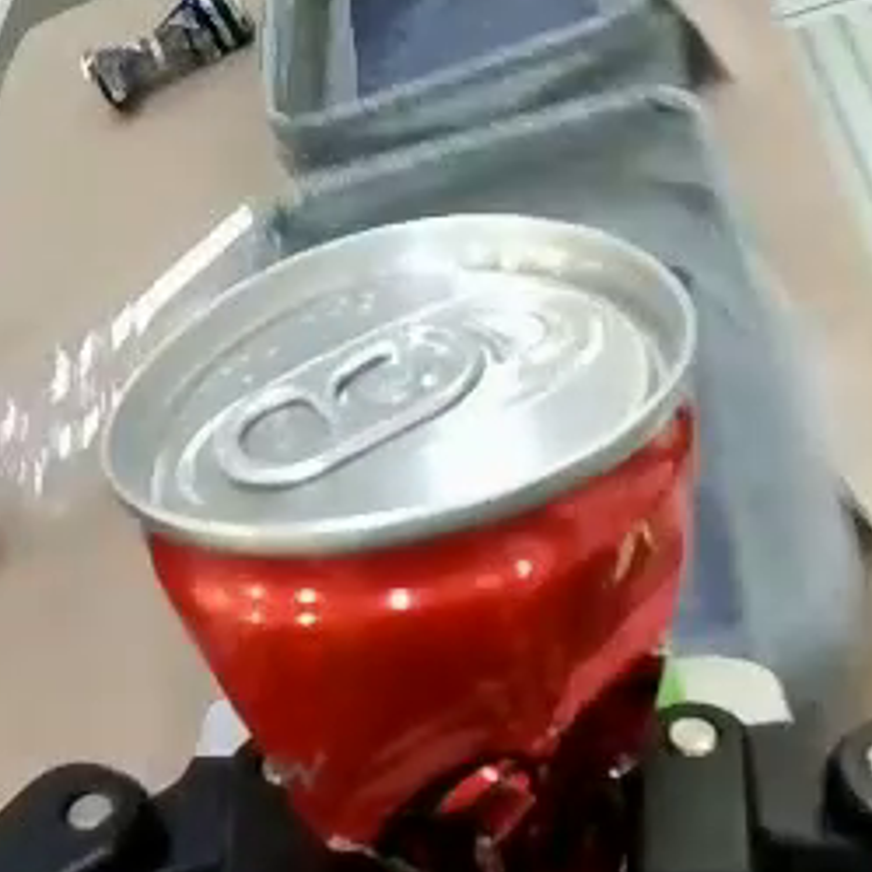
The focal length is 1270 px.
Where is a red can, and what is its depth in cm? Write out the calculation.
Pixel: (400, 471)
Endpoints: (185, 621), (688, 375)
Span in pixels = sqrt((688 - 185)^2 + (621 - 375)^2) = 560 px
Physical span ≈ 4.3 cm
Distance from the camera = focal length * physical span / span in pixels = 1270 * 4.3 / 560 = 9.8 cm
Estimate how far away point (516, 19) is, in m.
0.767
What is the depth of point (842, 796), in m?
0.091
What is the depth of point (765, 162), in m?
0.612
